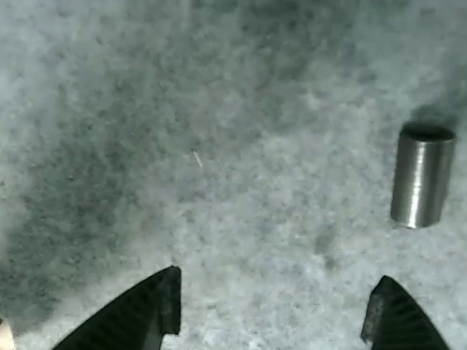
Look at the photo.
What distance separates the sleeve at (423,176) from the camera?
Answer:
Somewhere near 5.9 in.
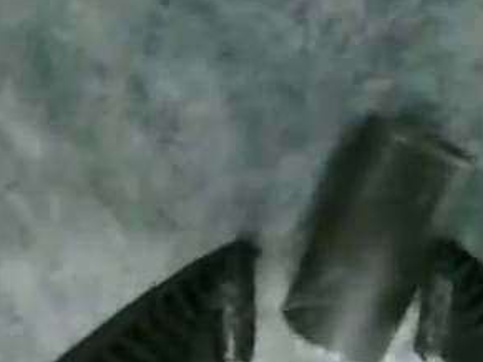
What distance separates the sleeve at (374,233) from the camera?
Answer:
Somewhere near 4.5 in.
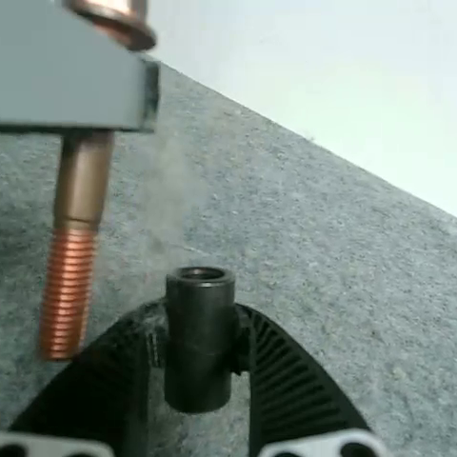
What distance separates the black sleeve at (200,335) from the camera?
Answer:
Somewhere near 4.3 in.
